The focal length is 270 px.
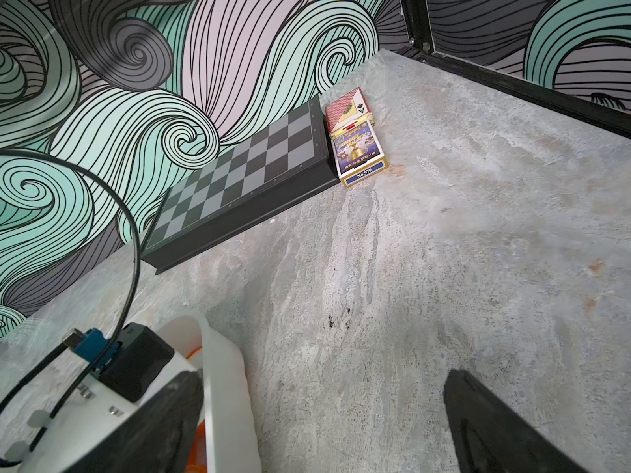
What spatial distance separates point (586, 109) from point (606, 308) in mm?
247

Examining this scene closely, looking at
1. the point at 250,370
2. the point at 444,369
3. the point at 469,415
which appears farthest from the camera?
the point at 250,370

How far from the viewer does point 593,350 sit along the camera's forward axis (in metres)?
0.154

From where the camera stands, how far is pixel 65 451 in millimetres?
159

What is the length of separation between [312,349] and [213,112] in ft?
1.554

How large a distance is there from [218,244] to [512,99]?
1.365 feet

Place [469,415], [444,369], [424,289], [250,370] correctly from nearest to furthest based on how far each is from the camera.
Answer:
[469,415]
[444,369]
[424,289]
[250,370]

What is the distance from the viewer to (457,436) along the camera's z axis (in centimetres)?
9.2

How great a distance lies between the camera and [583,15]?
26.6 cm

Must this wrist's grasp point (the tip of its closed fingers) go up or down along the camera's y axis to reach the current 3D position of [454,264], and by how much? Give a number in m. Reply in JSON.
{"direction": "up", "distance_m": 0.028}

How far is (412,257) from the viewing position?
0.792ft

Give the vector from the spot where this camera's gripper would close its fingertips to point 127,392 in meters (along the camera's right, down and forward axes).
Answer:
(-0.116, 0.039, 0.067)

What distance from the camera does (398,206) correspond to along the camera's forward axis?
0.282 m

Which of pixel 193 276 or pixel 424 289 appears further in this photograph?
pixel 193 276

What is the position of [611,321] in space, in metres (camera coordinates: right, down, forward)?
(0.176, 0.048, 0.156)

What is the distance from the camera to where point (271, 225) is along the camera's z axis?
37.6 cm

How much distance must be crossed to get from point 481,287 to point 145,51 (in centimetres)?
58.5

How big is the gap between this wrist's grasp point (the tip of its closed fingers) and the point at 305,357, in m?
0.153

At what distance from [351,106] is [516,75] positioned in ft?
0.754

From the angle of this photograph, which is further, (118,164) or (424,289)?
(118,164)

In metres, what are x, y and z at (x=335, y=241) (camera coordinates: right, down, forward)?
(0.022, 0.005, 0.298)

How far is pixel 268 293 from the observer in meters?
0.306

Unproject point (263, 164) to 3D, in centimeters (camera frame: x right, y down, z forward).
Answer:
(-7.8, -10.2, 40.1)

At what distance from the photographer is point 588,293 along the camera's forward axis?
0.553 ft

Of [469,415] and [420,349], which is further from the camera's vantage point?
[420,349]

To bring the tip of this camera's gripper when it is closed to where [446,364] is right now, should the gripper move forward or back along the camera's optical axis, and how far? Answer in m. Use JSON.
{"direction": "forward", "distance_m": 0.089}

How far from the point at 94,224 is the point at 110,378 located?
576mm
